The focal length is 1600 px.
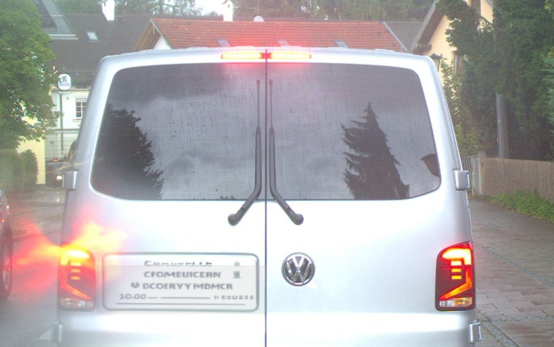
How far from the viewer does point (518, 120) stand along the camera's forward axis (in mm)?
39607

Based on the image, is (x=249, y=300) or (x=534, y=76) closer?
(x=249, y=300)

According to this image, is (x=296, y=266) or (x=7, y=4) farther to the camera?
(x=7, y=4)

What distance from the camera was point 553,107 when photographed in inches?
1204

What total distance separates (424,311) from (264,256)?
69 centimetres

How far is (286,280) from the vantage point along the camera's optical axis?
654 centimetres

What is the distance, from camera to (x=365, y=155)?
6.55 meters

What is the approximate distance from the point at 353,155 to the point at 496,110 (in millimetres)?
34355

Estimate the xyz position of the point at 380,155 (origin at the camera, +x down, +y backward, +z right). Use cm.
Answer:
(-8, -659, 43)

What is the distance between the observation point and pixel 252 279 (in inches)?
257

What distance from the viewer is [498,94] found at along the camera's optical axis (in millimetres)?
40140

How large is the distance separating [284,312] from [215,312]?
0.28 meters

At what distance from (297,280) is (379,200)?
467mm

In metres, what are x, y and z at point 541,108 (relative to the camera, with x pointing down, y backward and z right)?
(-1.34, -33.15, 5.49)

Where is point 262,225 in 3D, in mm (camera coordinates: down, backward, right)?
(211, -6564, -62)

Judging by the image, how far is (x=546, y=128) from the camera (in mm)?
32975

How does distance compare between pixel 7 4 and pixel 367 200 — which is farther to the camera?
pixel 7 4

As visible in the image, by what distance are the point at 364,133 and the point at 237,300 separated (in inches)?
33.6

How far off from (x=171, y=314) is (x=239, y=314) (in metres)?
0.29

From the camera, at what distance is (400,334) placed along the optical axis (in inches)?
257

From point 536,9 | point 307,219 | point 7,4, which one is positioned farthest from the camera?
point 7,4

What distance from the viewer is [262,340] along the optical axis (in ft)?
21.6

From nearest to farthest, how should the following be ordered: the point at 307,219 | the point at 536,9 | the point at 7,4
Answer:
1. the point at 307,219
2. the point at 536,9
3. the point at 7,4
